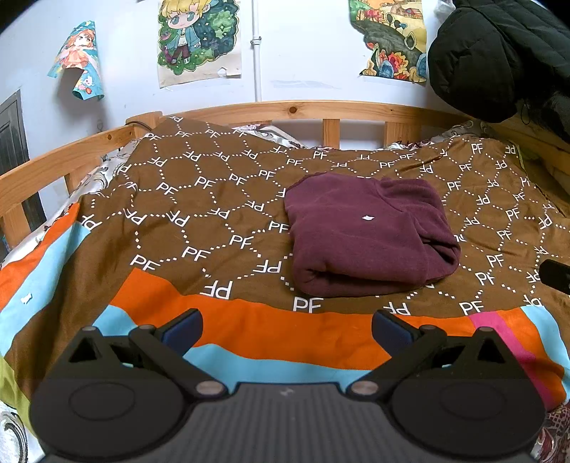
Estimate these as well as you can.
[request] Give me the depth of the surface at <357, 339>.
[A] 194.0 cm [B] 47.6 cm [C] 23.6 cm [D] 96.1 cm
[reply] C
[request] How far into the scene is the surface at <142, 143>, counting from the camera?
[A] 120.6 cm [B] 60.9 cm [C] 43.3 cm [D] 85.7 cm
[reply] C
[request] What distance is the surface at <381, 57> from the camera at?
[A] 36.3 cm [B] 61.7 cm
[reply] B
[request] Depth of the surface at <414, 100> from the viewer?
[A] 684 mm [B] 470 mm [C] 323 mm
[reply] A
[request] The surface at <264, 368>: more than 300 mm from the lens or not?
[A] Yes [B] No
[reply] B
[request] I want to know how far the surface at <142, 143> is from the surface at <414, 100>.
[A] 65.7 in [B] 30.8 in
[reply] B
